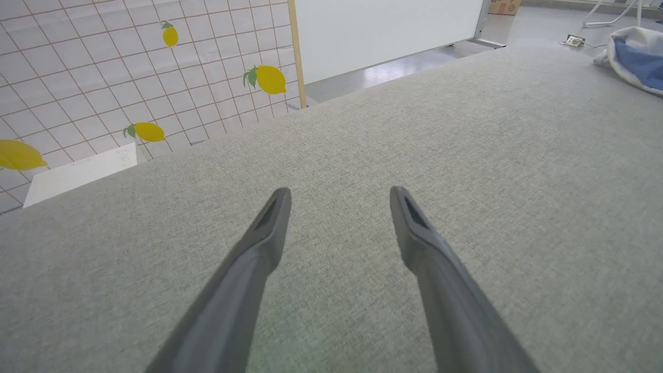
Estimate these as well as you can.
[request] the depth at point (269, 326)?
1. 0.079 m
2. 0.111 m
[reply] 2. 0.111 m
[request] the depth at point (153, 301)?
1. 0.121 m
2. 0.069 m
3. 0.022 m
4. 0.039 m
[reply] 1. 0.121 m
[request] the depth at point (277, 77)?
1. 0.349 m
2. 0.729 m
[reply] 2. 0.729 m
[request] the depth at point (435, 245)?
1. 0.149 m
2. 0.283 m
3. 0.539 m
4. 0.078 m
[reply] 4. 0.078 m
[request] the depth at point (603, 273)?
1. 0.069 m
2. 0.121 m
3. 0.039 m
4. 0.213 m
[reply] 2. 0.121 m
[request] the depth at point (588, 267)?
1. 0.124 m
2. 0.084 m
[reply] 1. 0.124 m
